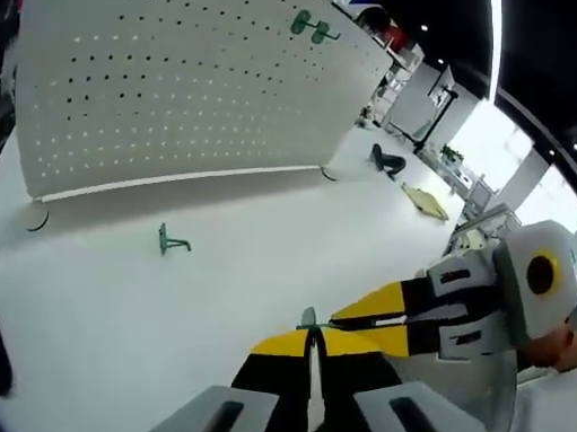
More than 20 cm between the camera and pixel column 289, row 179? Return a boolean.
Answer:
True
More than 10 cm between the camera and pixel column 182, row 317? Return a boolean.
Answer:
True
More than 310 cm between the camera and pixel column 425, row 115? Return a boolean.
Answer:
True
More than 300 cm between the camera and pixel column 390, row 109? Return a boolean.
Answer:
True
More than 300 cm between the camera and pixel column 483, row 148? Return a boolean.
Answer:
True
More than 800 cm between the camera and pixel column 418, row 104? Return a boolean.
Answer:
False
